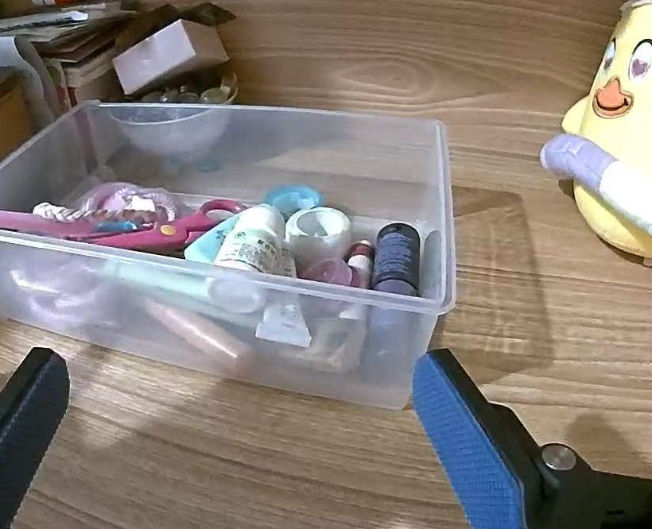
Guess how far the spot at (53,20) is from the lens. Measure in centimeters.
30.4 centimeters

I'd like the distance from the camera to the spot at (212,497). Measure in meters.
0.185 meters

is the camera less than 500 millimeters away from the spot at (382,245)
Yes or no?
yes

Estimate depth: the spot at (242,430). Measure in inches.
8.3 inches

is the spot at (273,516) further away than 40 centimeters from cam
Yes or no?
no

